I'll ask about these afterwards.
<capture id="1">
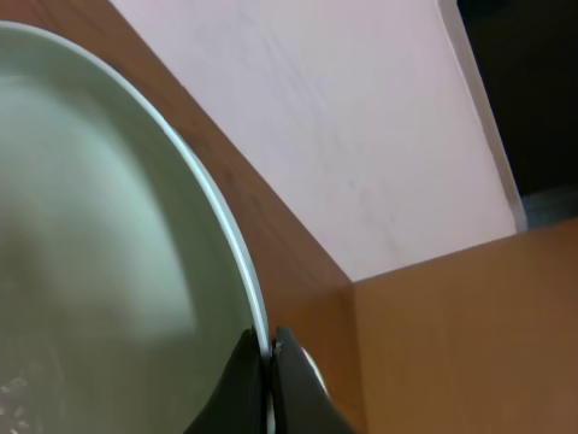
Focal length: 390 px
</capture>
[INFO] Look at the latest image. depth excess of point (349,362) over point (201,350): 66.2 centimeters
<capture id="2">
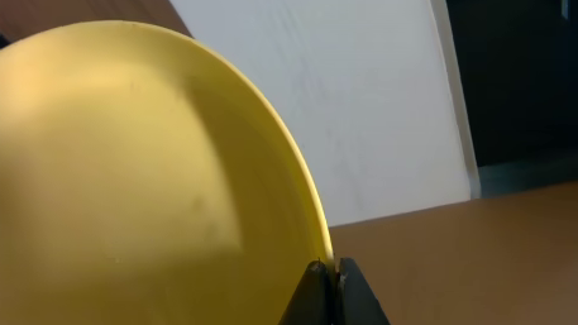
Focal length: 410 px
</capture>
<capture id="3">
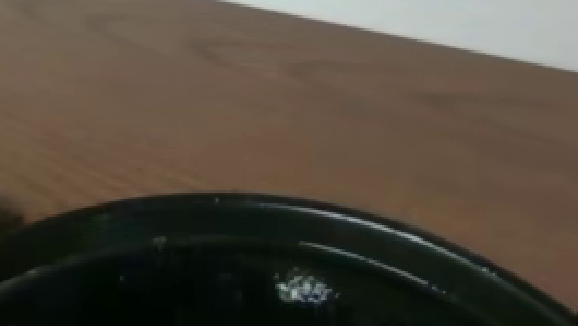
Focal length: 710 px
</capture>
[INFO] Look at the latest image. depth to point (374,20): 62.8 centimeters
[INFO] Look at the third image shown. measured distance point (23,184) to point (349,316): 20.8 centimeters
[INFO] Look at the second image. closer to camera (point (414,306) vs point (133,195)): point (133,195)
